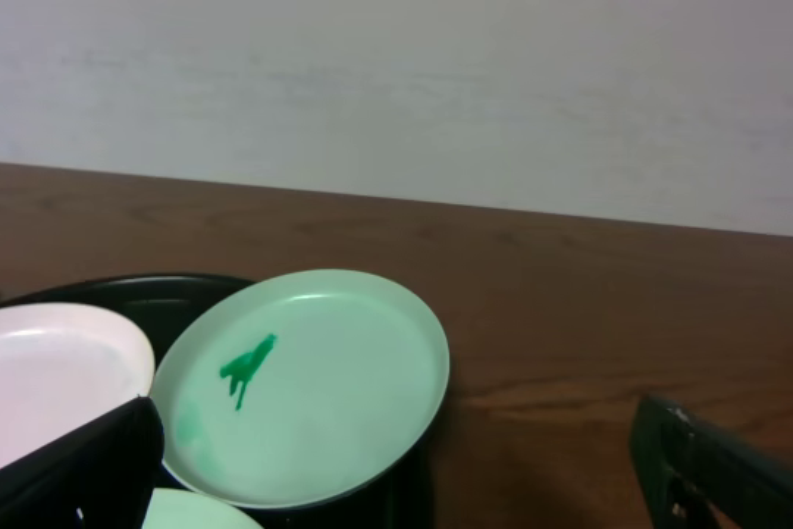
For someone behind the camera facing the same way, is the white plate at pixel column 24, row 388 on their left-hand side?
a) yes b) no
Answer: a
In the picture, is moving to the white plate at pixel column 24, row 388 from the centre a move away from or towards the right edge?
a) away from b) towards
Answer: a
